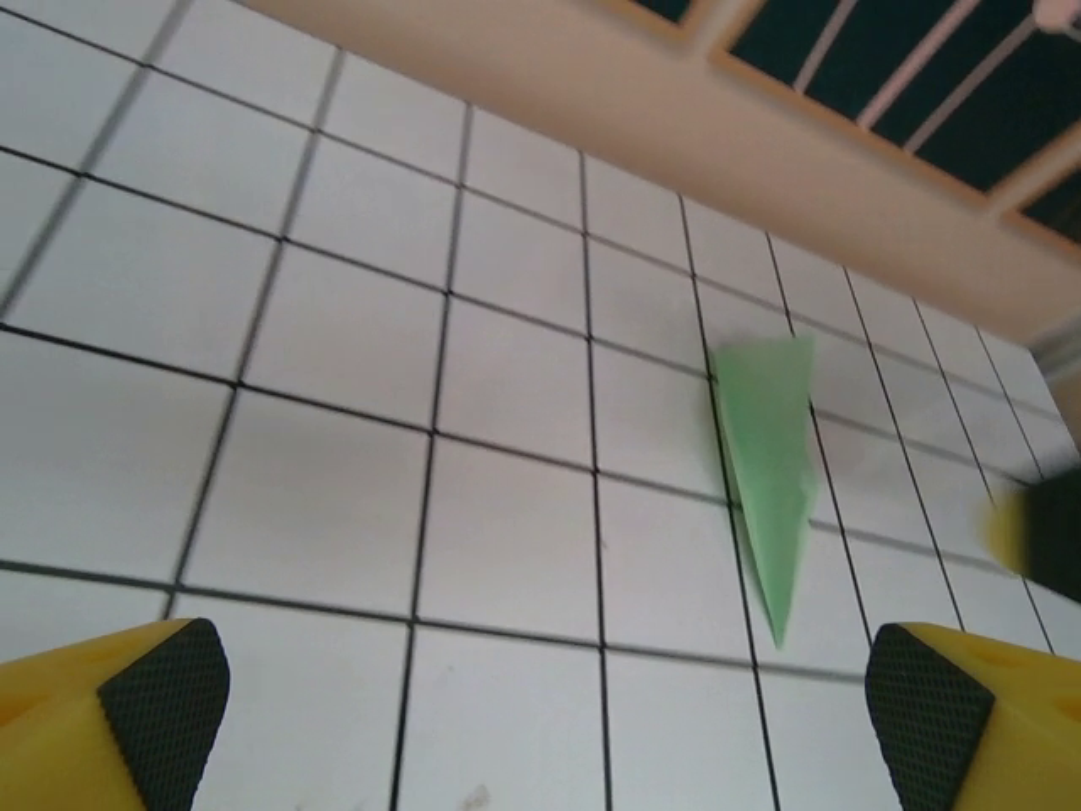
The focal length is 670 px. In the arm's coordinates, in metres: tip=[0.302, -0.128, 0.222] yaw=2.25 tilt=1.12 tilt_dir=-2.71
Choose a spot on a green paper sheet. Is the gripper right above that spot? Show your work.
Green paper sheet: at (764, 375)
Spot straight below the gripper: (285, 783)
Error right in the image ≈ 0.288 m
Error up in the image ≈ 0.282 m
Image right, in the arm's axes = (cos(yaw), sin(yaw)) = (cos(2.25), sin(2.25)) = (-0.628, 0.778)
Image up, in the arm's axes = (-sin(yaw), cos(yaw)) = (-0.778, -0.628)
Move = error right × image right + error up × image up = 0.288 × (-0.628, 0.778) + 0.282 × (-0.778, -0.628) = (-0.400, 0.047) m
New position = tip + move = (0.302, -0.128) + (-0.400, 0.047) = (-0.098, -0.081) m
Distance to move = √((-0.400)² + 0.047²) = 0.403 m
Lined up (within 0.02 m)? 0.403 ≥ 0.02, so no
